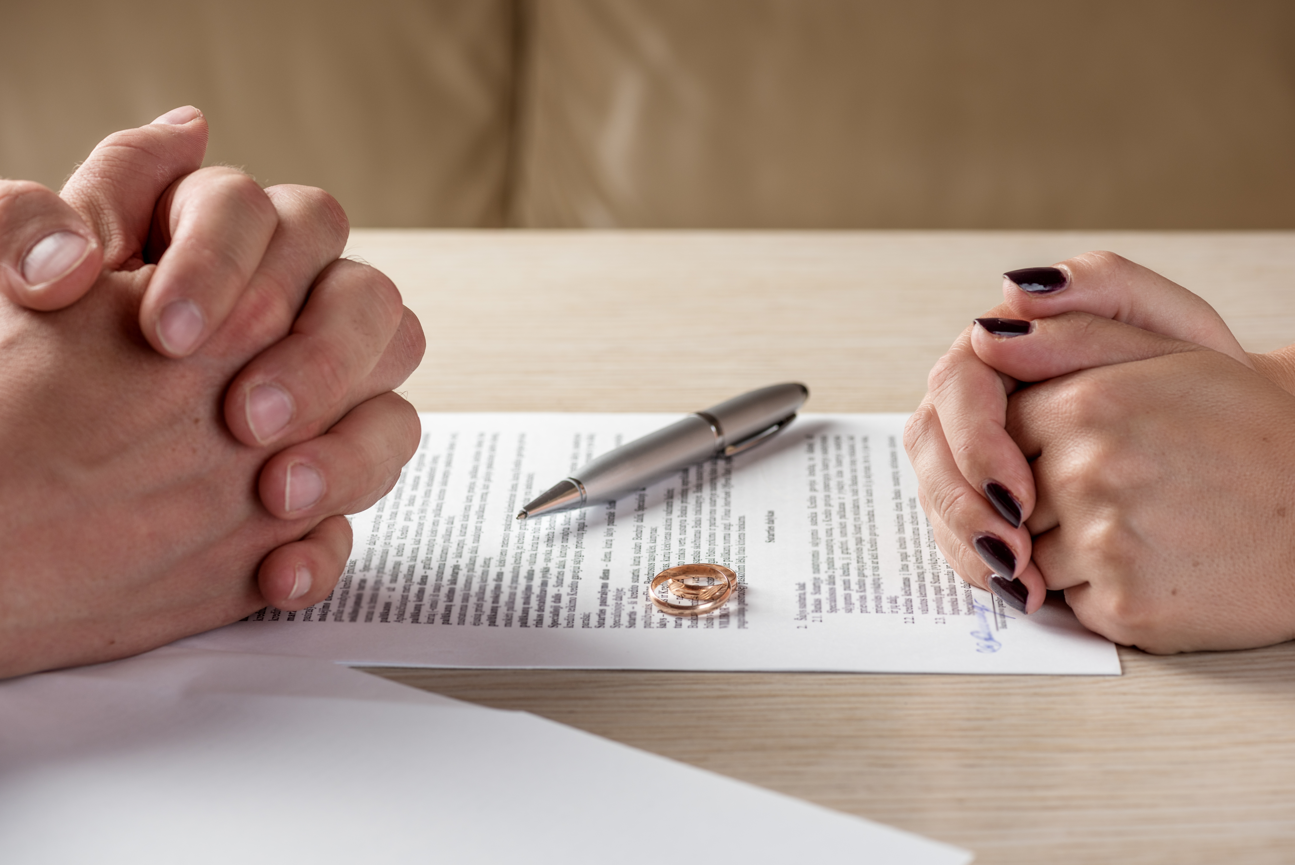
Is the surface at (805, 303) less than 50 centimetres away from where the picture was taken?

no

